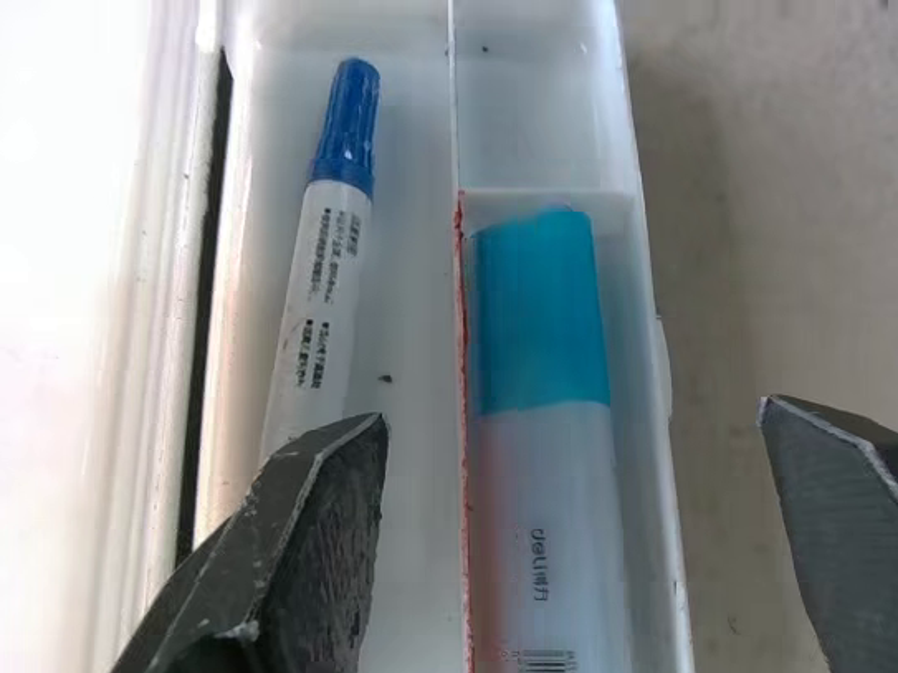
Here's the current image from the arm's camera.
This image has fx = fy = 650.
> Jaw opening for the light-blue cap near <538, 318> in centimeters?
2.3 centimeters
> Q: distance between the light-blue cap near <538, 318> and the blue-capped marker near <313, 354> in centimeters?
4.2 centimeters
